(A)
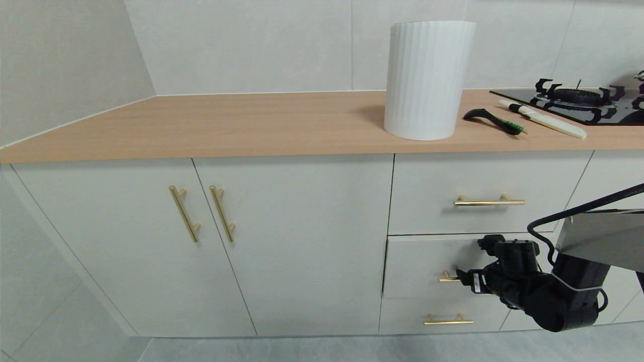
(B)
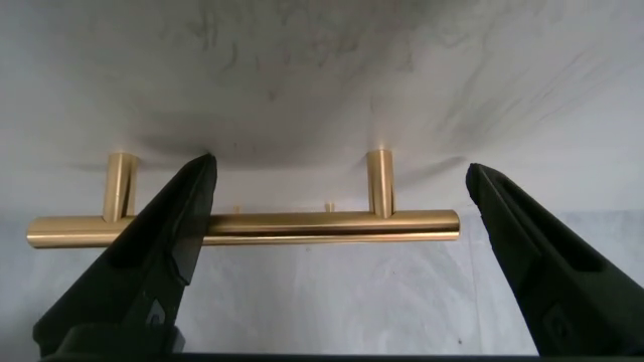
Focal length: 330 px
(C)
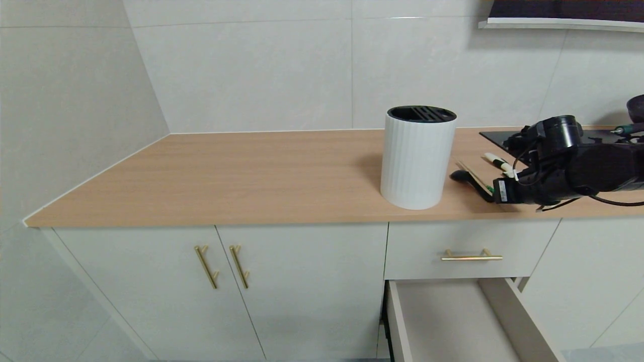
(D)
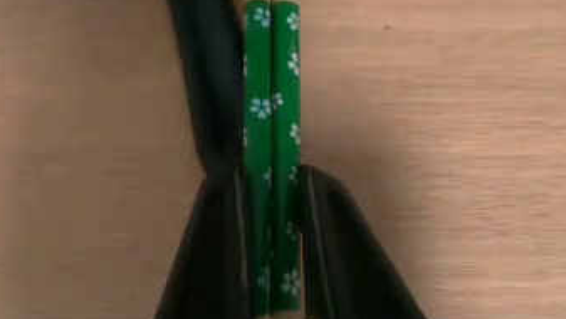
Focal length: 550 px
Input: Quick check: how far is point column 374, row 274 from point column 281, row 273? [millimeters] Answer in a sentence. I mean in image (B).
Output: It comes to 144 millimeters.
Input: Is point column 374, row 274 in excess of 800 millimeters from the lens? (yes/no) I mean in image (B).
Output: no
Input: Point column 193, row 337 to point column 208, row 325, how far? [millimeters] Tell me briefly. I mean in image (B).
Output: Just about 25 millimeters.
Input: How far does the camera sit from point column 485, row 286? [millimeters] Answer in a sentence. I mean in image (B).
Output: Point column 485, row 286 sits about 514 millimeters away.
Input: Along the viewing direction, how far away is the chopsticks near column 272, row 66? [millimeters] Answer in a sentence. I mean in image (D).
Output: I'd estimate 146 millimeters.
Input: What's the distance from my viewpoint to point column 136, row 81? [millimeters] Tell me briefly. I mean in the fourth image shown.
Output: Estimated at 151 millimeters.
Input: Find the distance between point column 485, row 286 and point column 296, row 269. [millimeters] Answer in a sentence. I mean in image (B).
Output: That's roughly 298 millimeters.
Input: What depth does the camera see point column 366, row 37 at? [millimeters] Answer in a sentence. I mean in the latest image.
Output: The camera is 162 millimeters from point column 366, row 37.
